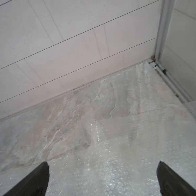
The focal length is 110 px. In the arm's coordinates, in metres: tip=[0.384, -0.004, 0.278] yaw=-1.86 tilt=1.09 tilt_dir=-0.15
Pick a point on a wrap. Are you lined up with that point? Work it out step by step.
Wrap: pixel (119, 169)
Spot straight below the gripper: (128, 177)
Error right in the image ≈ -0.023 m
Error up in the image ≈ 0.017 m
Image right, in the arm's axes = (cos(yaw), sin(yaw)) = (cos(-1.86), sin(-1.86)) = (-0.285, -0.958)
Image up, in the arm's axes = (-sin(yaw), cos(yaw)) = (0.958, -0.285)
Move = error right · image right + error up · image up = -0.023 · (-0.285, -0.958) + 0.017 · (0.958, -0.285) = (0.023, 0.017) m
New position = tip + move = (0.384, -0.004) + (0.023, 0.017) = (0.407, 0.013) m
Length of the move = √(0.023² + 0.017²) = 0.029 m
Lined up (within 0.02 m)? 0.029 ≥ 0.02, so no
